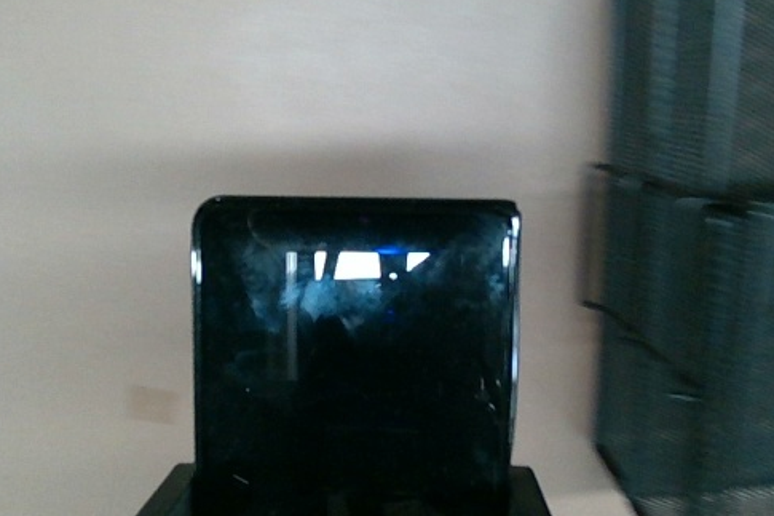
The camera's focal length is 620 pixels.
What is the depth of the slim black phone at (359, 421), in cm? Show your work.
Actual size ≈ 7.0 cm
Edge pixels: (197, 419), (512, 423)
Size in the image = √((512 − 197)² + (423 − 419)²) = 315 px
Depth = focal length × actual size ÷ size in the image = 620 × 7.0 ÷ 315 = 13.8 cm
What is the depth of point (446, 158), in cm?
36.9
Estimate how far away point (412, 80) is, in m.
0.356
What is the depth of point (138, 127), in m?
0.351
